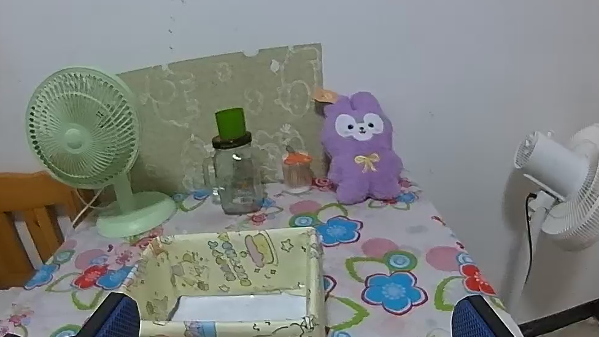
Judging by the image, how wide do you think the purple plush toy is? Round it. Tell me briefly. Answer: Approximately 12 centimeters.
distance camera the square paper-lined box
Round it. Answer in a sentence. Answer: It's roughly 43 centimeters from the lens.
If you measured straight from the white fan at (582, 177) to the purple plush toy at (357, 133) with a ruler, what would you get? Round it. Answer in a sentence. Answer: I get 49 centimeters.
